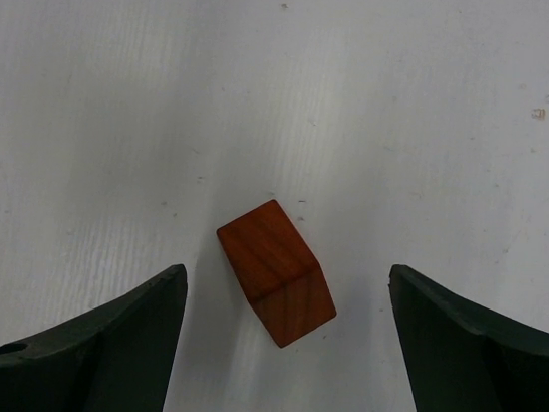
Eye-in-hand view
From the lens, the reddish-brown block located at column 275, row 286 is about 15.6 cm away.
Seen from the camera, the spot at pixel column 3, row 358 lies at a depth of 6.9 cm.
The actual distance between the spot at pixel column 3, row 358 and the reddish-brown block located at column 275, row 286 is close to 9.9 cm.
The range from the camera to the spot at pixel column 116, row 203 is 17.8 cm.
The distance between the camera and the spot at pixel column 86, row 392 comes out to 7.9 cm.
